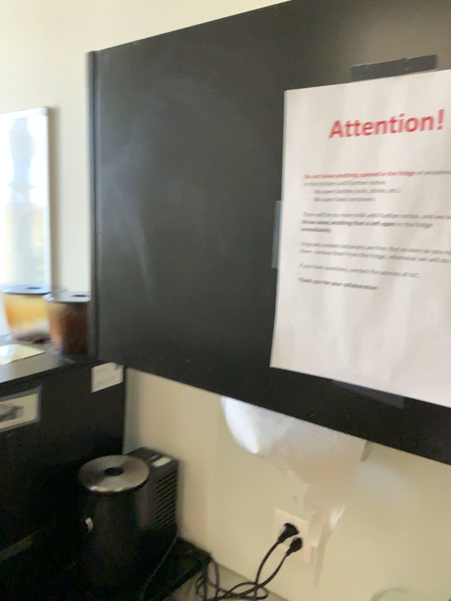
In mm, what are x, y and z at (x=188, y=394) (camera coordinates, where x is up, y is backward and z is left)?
(-225, -1124, 82)

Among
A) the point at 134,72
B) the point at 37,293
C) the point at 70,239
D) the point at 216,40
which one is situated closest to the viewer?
the point at 216,40

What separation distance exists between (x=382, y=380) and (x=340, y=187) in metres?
0.20

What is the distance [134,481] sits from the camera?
1.01 m

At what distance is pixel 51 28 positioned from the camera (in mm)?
1306

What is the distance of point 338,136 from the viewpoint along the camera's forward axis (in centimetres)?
50

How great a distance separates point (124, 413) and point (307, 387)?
77cm

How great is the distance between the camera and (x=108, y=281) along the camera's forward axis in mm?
723

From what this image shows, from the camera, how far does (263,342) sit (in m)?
0.59

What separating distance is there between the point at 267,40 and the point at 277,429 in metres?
0.55

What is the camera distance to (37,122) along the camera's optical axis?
1364 mm

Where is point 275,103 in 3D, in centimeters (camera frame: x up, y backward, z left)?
(21, -54, -5)

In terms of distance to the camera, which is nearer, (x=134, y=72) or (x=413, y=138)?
(x=413, y=138)

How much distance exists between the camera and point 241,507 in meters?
1.09

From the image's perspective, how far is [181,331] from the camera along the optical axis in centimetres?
67

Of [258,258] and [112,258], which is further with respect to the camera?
[112,258]

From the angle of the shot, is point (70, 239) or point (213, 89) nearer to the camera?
point (213, 89)

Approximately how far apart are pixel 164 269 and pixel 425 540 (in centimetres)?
63

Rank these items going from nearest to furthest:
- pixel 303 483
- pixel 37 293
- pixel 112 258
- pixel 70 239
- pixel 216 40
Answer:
pixel 216 40
pixel 112 258
pixel 303 483
pixel 37 293
pixel 70 239

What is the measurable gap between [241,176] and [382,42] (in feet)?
0.63

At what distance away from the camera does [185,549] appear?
1106 mm

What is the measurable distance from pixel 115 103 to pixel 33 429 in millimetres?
630

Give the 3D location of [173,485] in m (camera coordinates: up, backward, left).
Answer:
(-0.43, -1.13, 0.11)
